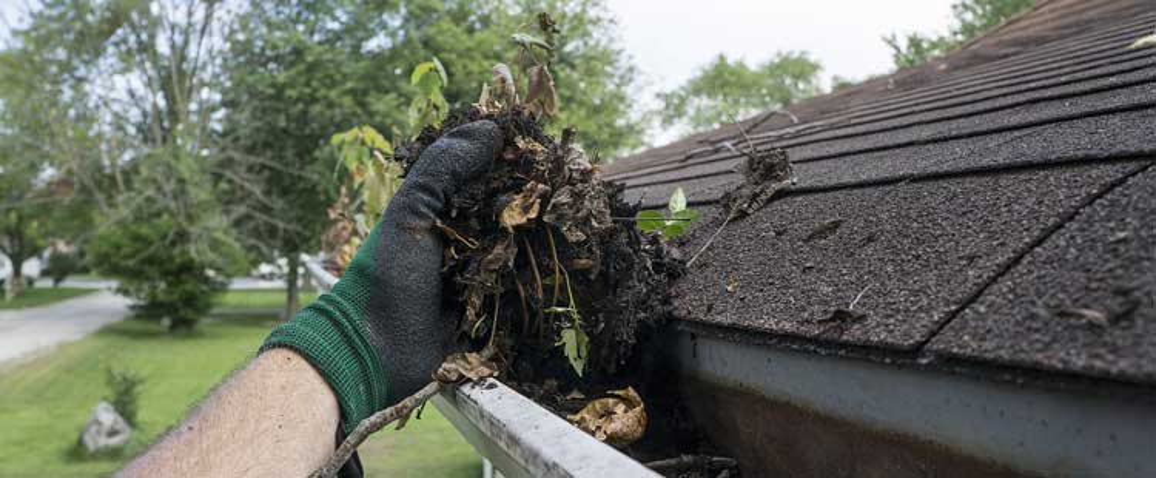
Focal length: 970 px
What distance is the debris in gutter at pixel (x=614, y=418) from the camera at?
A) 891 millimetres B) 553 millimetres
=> B
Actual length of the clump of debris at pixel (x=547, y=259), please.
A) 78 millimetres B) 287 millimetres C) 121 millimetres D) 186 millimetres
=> D
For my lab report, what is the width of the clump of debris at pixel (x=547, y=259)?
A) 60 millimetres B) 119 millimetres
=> B
